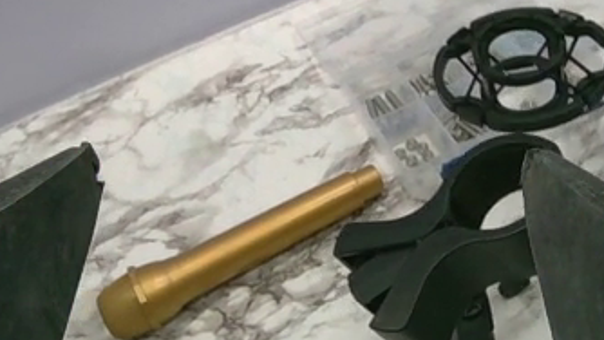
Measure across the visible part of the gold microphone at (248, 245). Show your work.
Real size ~ 23.1 cm
Opposite edges: (104, 318), (382, 179)
Size in the image = sqrt((382 - 104)**2 + (318 - 179)**2) = 311 px
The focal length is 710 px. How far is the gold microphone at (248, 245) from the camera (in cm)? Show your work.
Depth = focal length * real size / size in the image = 710 * 23.1 / 311 = 52.7 cm
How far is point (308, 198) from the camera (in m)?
0.558
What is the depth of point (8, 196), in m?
0.115
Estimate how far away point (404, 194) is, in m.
0.580
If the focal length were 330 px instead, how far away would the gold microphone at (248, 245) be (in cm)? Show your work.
Depth = focal length * real size / size in the image = 330 * 23.1 / 311 = 24.5 cm
